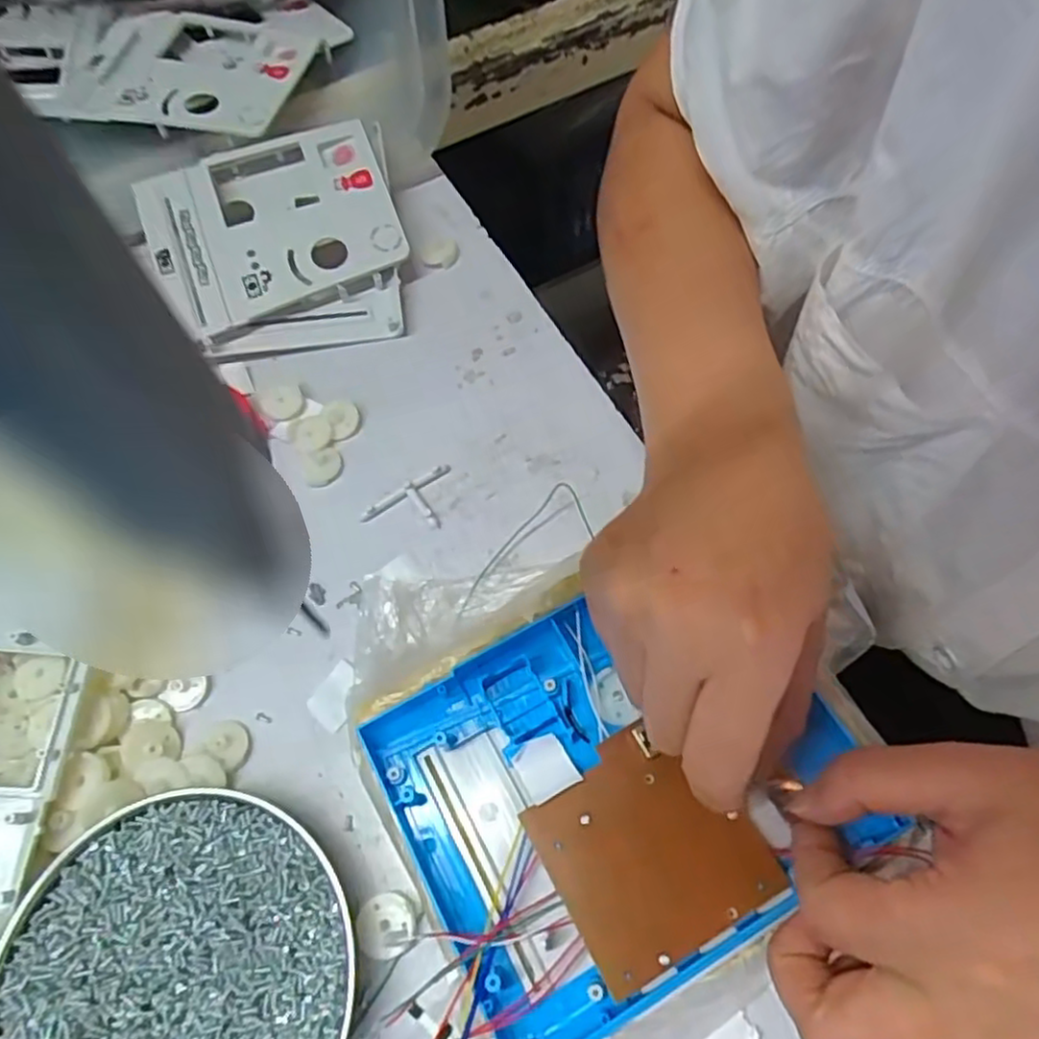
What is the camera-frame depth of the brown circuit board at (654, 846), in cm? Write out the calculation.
Edge pixels: (600, 746), (727, 931)
Real span across the line of sight ≈ 8.2 cm
Apparent span = √((727 − 600)² + (931 − 746)²) = 224 px
Focal length ≈ 710 px
Depth = focal length × real span / apparent span = 710 × 8.2 / 224 = 26.0 cm
